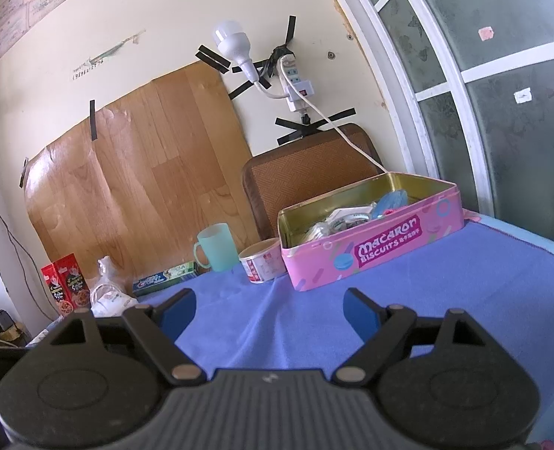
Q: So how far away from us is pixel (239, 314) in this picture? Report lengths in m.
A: about 0.404 m
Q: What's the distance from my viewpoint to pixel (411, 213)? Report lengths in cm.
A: about 37.1 cm
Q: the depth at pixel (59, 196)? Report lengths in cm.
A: about 67.7 cm
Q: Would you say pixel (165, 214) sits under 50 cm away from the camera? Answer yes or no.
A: no
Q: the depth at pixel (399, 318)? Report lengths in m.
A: about 0.084 m
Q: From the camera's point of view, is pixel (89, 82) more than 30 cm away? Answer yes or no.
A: yes
